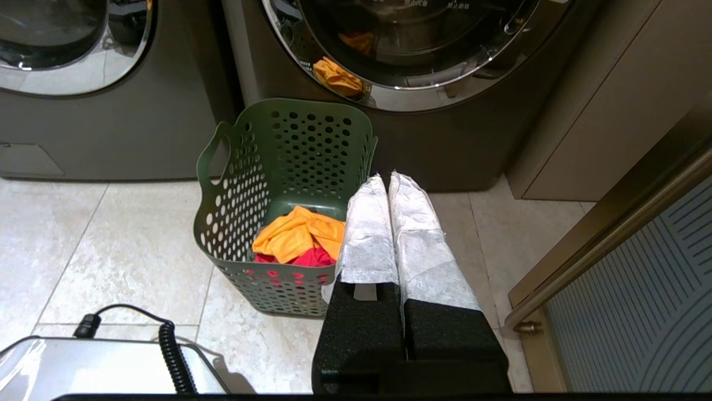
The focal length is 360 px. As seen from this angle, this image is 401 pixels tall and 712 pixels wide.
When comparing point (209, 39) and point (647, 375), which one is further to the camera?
point (209, 39)

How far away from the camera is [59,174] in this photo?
94.8 cm

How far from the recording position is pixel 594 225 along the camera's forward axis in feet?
1.961

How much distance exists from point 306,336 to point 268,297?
0.525 ft

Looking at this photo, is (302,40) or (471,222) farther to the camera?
(471,222)

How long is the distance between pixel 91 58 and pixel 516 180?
1062 millimetres

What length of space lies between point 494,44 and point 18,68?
36.24 inches

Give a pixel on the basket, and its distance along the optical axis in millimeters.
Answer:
[289, 144], 866 millimeters

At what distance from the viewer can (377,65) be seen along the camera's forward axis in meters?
0.719

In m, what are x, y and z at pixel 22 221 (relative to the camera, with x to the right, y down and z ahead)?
(-0.862, 0.048, 0.912)

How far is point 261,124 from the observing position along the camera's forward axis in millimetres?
807

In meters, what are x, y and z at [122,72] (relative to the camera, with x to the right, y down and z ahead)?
(-0.479, -0.264, 0.720)

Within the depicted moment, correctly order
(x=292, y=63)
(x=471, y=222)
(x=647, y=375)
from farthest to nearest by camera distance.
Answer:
1. (x=471, y=222)
2. (x=292, y=63)
3. (x=647, y=375)

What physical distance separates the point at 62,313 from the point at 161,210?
0.309m

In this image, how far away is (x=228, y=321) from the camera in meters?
0.797

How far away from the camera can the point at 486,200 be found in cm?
106.0

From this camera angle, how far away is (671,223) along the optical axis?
1.520 ft

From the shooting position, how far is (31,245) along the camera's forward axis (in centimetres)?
87.4
